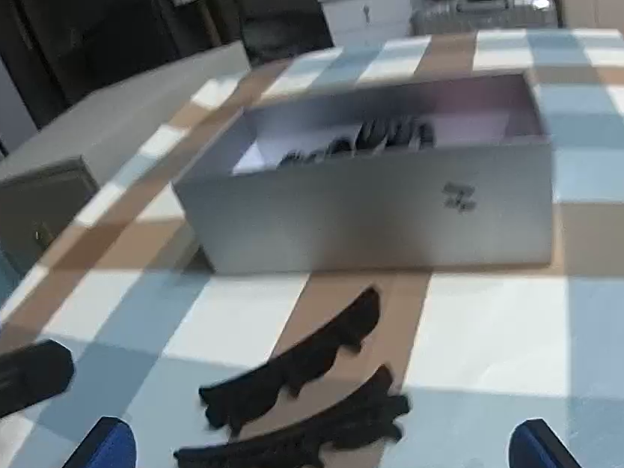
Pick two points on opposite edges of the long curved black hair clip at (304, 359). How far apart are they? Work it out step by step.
Actual span ≈ 8.6 cm
Edge pixels: (207, 418), (379, 315)
Span in the image = √((379 - 207)² + (418 - 315)²) = 200 px
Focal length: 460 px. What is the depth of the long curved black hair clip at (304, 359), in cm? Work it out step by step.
Depth = focal length × actual span / span in the image = 460 × 8.6 / 200 = 19.8 cm
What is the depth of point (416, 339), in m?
0.191
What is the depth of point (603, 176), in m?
0.234
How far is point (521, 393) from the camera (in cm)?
15.6
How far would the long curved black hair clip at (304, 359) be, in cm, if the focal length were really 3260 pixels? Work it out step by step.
Depth = focal length × actual span / span in the image = 3260 × 8.6 / 200 = 140.2 cm
